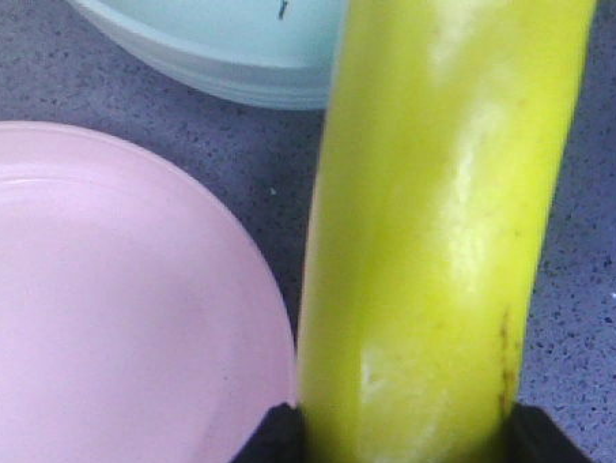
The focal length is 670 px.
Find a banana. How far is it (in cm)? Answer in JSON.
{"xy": [452, 105], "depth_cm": 10.5}
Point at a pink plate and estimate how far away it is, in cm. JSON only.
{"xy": [131, 341], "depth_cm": 25.7}
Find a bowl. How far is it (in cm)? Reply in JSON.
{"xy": [222, 61], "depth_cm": 19.1}
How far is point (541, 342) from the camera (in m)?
0.29
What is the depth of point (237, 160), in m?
0.28
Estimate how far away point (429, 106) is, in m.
0.10
